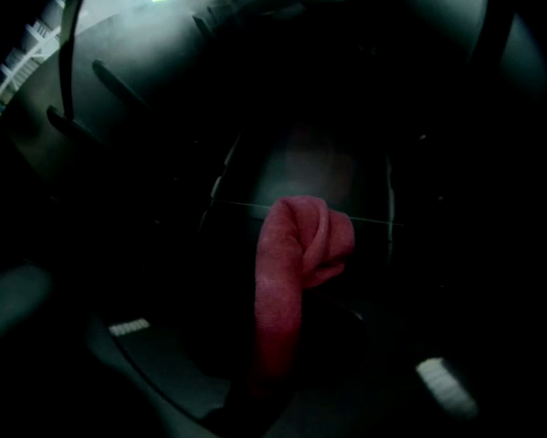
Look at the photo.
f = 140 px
[request] What's the camera's distance to the spot at pixel 290,135?
[reply] 22.1 centimeters
[request] From where this photo was taken, how far away is the spot at pixel 266,184?
[reply] 20.7 centimeters
[request] Depth reading at the red cloth at 287,273?
[reply] 7.5 centimeters
[request] Give me the depth of the spot at pixel 326,165.
[reply] 18.2 centimeters
